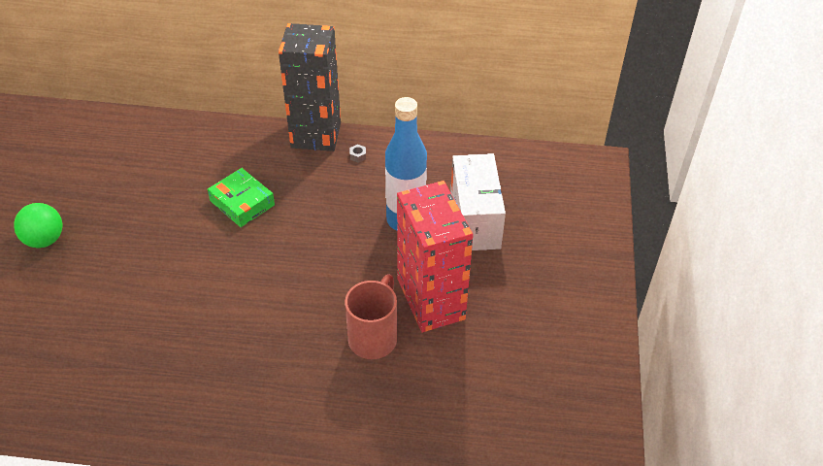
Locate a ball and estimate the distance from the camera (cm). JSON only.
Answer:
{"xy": [38, 225], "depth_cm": 131.7}

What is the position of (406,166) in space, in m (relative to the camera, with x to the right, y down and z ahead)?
(-0.008, -0.094, 1.282)

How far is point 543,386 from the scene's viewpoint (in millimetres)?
1212

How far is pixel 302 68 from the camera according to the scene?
54.14 inches

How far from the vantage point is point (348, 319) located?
1196mm

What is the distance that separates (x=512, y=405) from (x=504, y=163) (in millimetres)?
450

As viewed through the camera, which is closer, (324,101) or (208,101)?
(324,101)

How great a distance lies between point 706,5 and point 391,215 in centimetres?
132.7

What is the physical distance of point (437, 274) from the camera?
3.862 ft

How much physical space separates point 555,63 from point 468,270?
71.8 cm

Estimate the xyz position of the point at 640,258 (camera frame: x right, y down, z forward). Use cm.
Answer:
(59.9, 6.7, 237.8)

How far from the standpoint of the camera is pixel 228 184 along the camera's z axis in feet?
4.631

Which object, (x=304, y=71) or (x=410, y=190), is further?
(x=304, y=71)

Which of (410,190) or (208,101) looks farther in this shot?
(208,101)

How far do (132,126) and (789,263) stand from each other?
1.060m

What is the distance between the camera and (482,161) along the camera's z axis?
4.508 feet

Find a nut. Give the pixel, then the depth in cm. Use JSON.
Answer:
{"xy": [357, 150], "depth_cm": 149.7}

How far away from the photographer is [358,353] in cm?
123.7

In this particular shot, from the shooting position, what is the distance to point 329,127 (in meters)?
1.462
